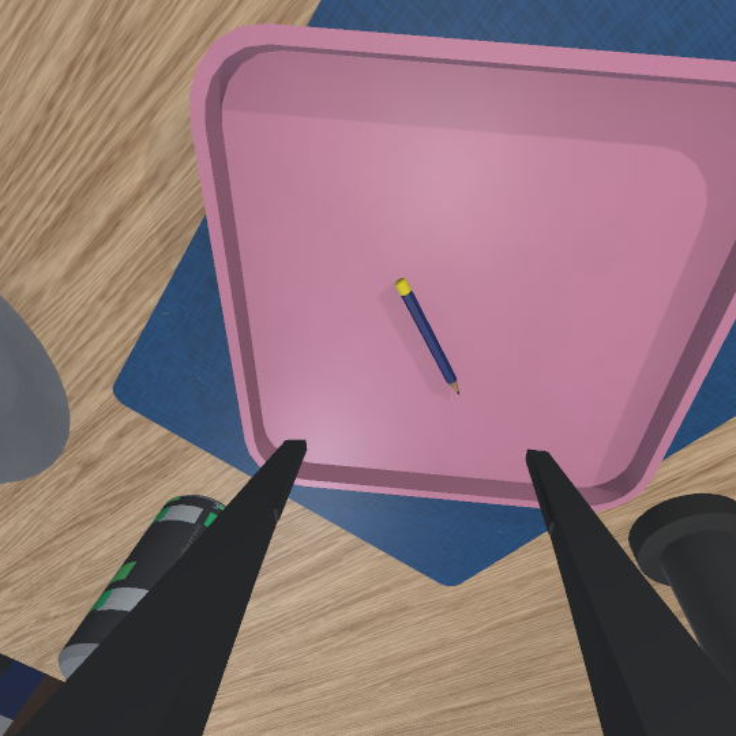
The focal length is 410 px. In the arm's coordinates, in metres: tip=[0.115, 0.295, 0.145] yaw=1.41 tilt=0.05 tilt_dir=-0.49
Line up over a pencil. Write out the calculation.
Pencil: at (427, 331)
Going straight down, the gripper lands at: (423, 321)
Offset right in the image: about 0.003 m
Offset up in the image: about -0.007 m
Image right, in the arm's axes = (cos(yaw), sin(yaw)) = (cos(1.41), sin(1.41)) = (0.160, 0.987)
Image up, in the arm's axes = (-sin(yaw), cos(yaw)) = (-0.987, 0.160)
Move = offset right * image right + offset up * image up = 0.003 * (0.160, 0.987) + (-0.007) * (-0.987, 0.160) = (0.007, 0.002) m
Goal = tip + move = (0.115, 0.295) + (0.007, 0.002) = (0.122, 0.297) m
Length of the move = sqrt(0.007^2 + 0.002^2) = 0.007 m
Lined up to begin with (within 0.02 m)? 0.007 < 0.02, so yes
